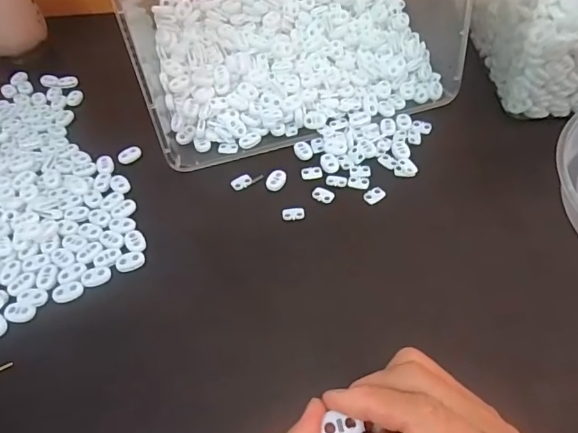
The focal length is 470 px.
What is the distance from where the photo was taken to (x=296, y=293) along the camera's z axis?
350 millimetres

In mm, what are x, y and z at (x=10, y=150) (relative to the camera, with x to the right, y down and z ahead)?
(-276, -65, 466)

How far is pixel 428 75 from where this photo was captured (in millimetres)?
487

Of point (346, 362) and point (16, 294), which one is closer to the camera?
point (346, 362)

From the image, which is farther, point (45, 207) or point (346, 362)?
point (45, 207)

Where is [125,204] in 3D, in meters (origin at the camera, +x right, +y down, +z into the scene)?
(-0.145, -0.011, 0.417)

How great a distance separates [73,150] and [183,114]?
0.117m

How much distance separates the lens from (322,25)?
1.605ft

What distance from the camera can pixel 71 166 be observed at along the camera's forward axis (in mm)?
450

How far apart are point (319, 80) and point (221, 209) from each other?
170mm

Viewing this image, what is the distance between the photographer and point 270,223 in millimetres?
396

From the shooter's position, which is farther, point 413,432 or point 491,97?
point 491,97

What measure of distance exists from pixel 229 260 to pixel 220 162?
0.113 metres

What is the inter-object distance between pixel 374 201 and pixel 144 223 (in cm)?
19.9

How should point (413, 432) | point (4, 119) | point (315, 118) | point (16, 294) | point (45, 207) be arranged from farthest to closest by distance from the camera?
point (4, 119) → point (315, 118) → point (45, 207) → point (16, 294) → point (413, 432)

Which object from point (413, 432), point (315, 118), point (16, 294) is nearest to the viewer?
point (413, 432)

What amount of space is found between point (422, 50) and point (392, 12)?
2.12 inches

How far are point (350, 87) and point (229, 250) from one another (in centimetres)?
21.7

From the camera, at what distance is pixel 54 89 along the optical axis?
1.760 feet

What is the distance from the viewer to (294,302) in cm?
34.4

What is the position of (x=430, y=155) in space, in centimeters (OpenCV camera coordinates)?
(13.2, -5.7, 43.8)

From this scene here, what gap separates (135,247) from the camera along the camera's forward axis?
38.5cm

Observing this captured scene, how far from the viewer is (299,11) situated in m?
0.493
